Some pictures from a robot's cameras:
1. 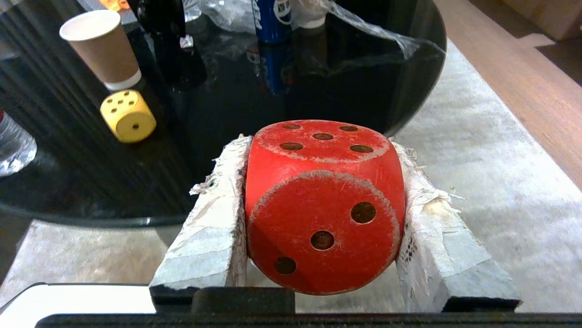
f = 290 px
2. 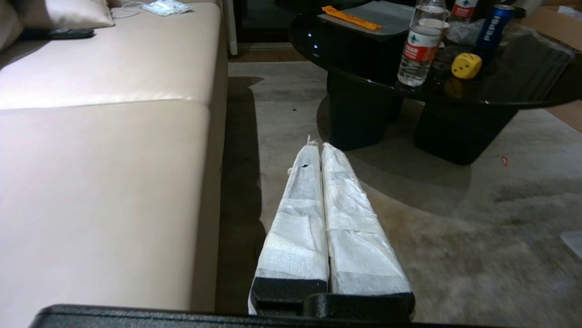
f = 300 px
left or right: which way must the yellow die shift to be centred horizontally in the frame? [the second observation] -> Left.
